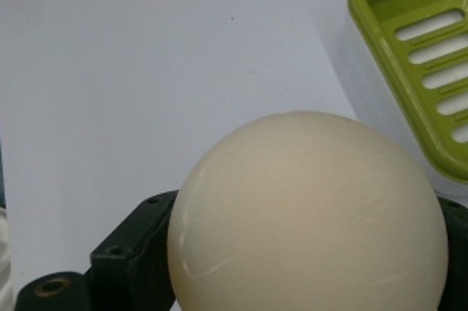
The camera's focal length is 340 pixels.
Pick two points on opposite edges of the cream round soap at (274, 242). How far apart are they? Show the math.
True span ≈ 6.1 cm
Edges: (168, 242), (445, 242)
Apparent span = 445 − 168 = 277 px
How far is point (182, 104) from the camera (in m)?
0.216
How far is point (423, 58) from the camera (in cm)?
19.2
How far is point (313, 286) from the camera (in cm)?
6.6
